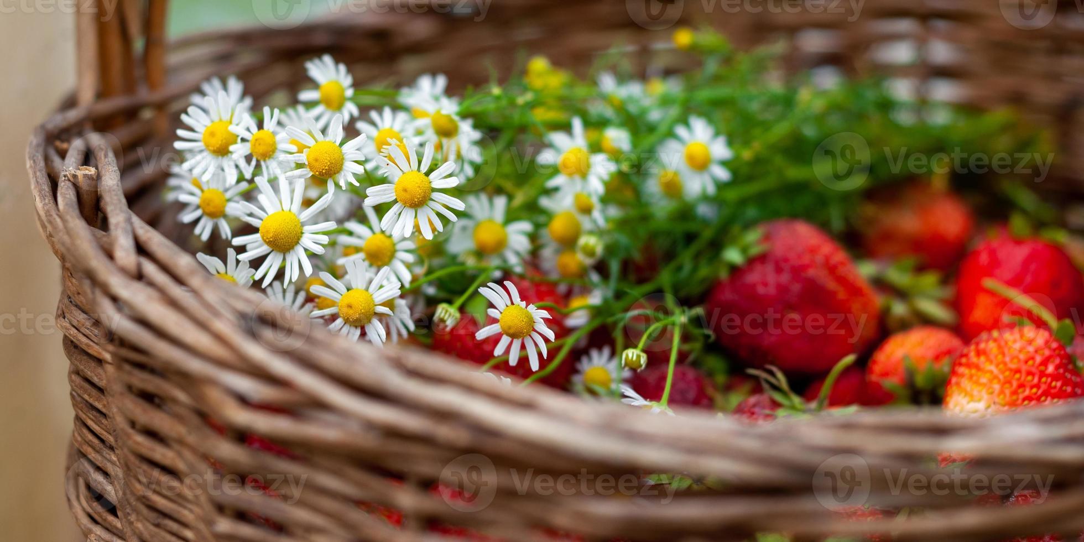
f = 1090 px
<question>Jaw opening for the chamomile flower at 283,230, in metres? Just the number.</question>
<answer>0.019</answer>
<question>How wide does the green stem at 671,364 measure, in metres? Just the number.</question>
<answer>0.001</answer>
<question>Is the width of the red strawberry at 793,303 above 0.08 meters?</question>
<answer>No.</answer>
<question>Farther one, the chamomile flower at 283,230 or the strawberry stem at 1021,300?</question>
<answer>strawberry stem</answer>
